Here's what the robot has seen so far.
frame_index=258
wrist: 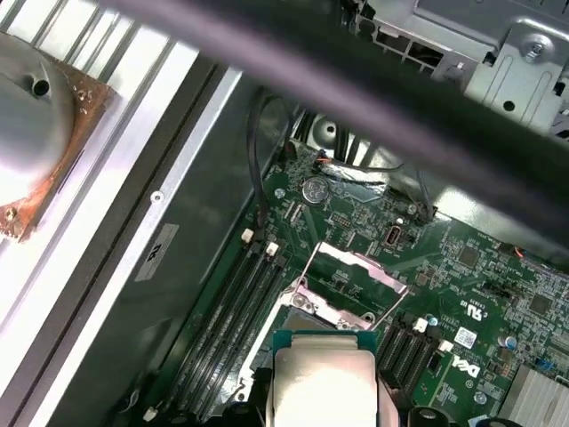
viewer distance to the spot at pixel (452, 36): 8 in
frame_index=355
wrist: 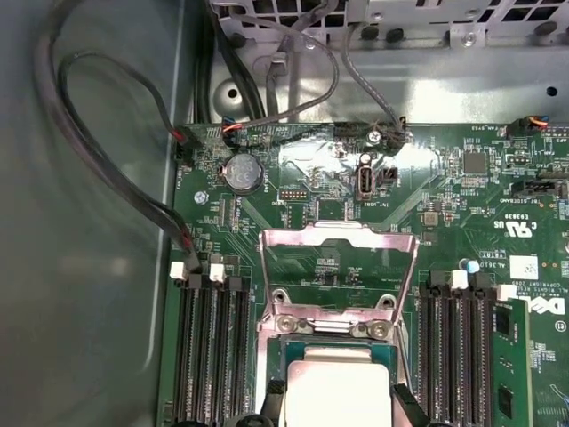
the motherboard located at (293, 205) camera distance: 8 in
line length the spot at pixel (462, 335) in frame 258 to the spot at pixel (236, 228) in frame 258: 7 in
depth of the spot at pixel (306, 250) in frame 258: 11 in
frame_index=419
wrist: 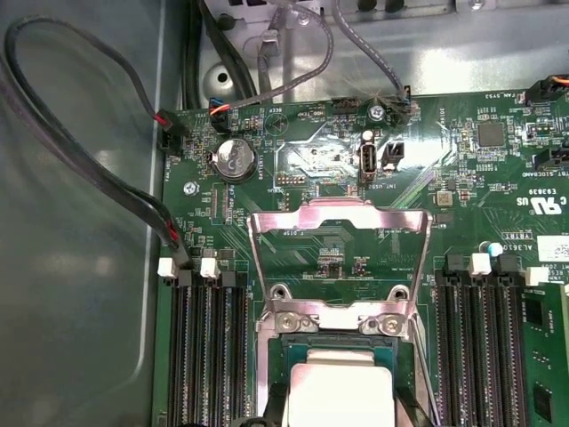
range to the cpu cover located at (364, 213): 4 in
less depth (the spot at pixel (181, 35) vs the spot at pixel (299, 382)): the spot at pixel (299, 382)
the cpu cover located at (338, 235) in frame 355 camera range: 5 in
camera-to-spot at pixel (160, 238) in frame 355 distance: 7 in
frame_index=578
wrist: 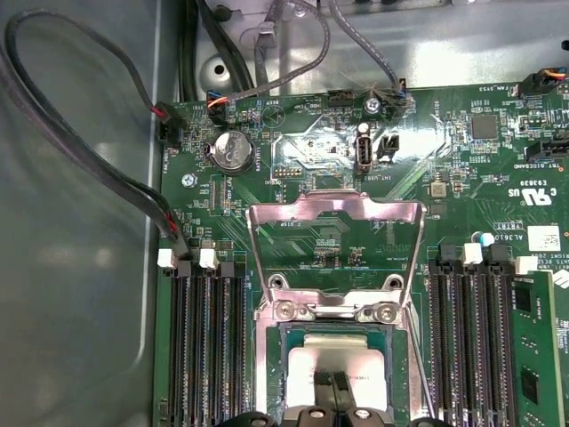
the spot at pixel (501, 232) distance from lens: 6 in
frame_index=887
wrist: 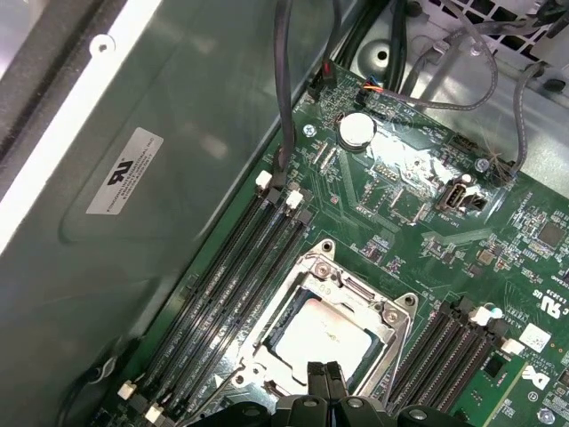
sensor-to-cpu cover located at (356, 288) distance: 8 in
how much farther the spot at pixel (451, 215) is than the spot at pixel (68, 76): 5 in
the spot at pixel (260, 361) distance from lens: 8 in
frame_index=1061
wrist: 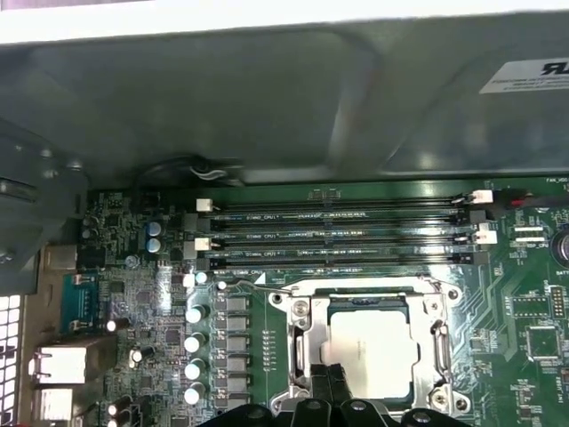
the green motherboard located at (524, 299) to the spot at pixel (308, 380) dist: 5 in
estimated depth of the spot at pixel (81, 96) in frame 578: 5 in
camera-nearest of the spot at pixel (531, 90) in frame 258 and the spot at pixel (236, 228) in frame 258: the spot at pixel (531, 90) in frame 258
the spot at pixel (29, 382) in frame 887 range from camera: 5 in
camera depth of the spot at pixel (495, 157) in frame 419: 6 in
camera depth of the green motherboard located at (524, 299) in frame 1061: 7 in
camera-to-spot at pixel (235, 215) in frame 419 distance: 7 in
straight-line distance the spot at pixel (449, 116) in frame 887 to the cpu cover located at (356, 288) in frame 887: 5 in
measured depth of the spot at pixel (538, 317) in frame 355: 7 in
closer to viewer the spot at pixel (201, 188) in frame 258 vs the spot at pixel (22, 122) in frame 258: the spot at pixel (201, 188) in frame 258
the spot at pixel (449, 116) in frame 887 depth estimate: 8 in
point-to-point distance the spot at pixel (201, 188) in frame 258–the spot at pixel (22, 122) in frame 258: 8 in
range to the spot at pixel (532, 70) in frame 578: 7 in
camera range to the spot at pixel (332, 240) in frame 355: 7 in
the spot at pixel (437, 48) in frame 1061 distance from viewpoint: 3 in
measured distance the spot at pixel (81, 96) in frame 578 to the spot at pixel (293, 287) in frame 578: 5 in
